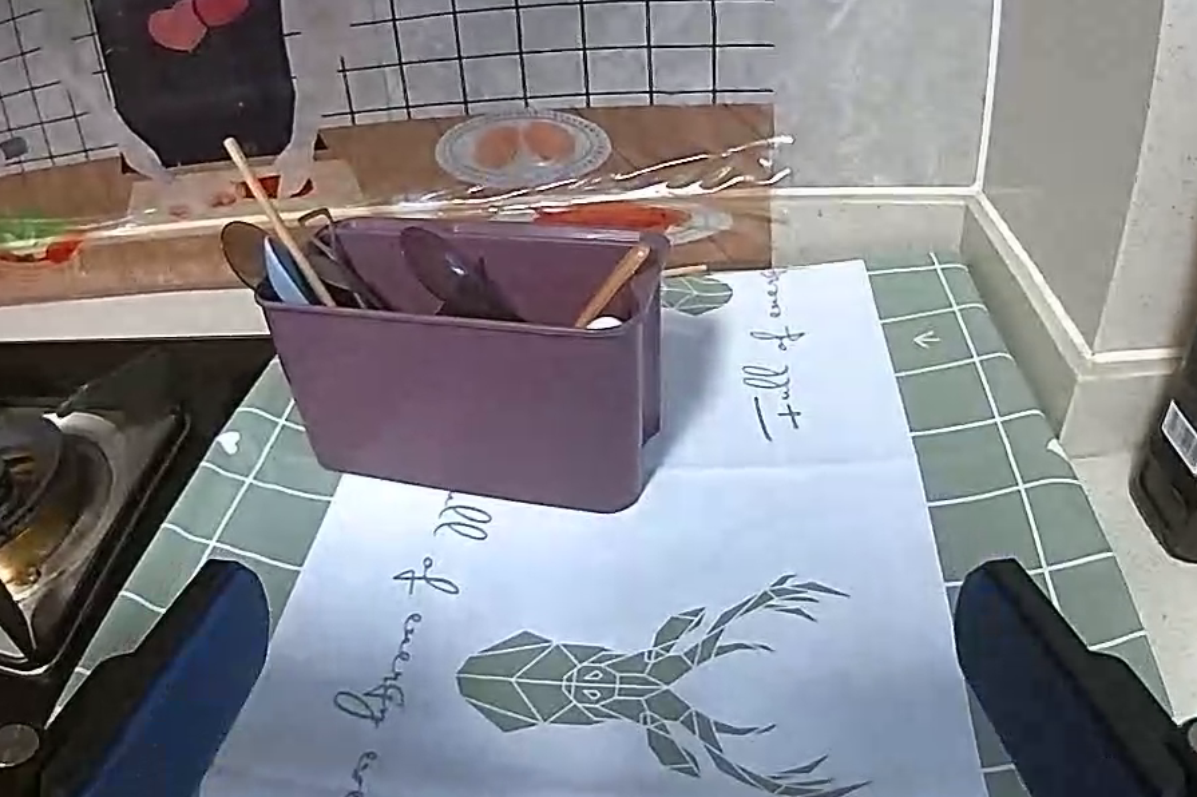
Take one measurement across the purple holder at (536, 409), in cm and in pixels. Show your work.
Real size ~ 13.5 cm
Edges: (452, 489), (475, 221)
Size in pixels = sqrt((475 - 452)**2 + (489 - 221)**2) = 269 px
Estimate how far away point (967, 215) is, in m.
0.527
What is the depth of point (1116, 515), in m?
0.353
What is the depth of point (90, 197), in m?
0.573
